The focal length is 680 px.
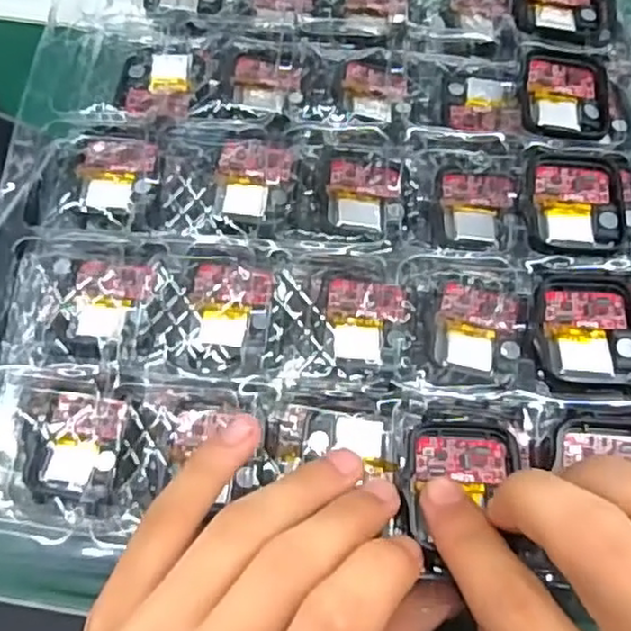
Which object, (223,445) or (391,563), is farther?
(223,445)

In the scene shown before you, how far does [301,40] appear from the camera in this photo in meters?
0.303

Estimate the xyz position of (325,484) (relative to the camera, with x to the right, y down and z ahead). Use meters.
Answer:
(0.003, 0.054, 0.220)

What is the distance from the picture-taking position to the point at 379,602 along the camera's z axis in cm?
17.7

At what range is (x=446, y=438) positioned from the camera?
234 millimetres

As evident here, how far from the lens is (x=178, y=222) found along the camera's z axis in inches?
10.94

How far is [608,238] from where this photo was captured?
0.868 feet

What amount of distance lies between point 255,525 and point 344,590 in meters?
0.039

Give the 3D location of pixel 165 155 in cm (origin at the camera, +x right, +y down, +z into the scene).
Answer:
(-6.3, -6.7, 28.6)

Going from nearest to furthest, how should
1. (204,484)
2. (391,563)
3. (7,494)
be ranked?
(391,563)
(204,484)
(7,494)

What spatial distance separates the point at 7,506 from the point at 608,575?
199mm

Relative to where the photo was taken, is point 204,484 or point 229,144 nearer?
point 204,484

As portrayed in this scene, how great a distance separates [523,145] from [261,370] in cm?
14.0

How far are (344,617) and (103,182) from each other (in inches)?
7.93

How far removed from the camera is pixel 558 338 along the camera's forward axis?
0.817ft

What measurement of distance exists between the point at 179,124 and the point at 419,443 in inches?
6.55

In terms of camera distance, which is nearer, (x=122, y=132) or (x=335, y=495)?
(x=335, y=495)

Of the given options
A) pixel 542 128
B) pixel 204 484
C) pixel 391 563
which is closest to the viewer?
pixel 391 563

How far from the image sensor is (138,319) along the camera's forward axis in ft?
0.855

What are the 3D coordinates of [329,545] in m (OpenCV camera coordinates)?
(0.004, 0.065, 0.195)

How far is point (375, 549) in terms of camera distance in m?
0.193

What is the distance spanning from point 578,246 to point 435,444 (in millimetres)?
99

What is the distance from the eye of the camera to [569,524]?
0.170 m
